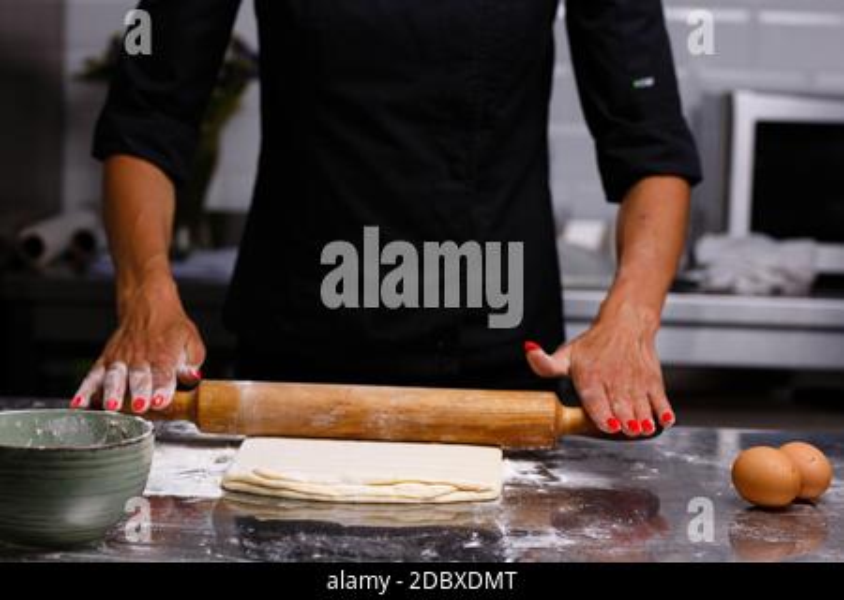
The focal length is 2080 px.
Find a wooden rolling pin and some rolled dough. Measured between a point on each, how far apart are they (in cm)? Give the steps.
Wooden rolling pin: at (379, 415), depth ≈ 172.6 cm
Rolled dough: at (364, 471), depth ≈ 162.9 cm
Offset across the image ≈ 4.0 cm
Depth offset = 172.6 - 162.9 = 9.7 cm
Total distance = √(offset across the image² + depth offset²) = √(4.0² + 9.7²) = 10.5 cm
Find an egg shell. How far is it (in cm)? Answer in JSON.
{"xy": [766, 477], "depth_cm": 161.0}
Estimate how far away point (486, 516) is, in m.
1.581
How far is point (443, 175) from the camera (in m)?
1.987
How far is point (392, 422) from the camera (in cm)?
172.7
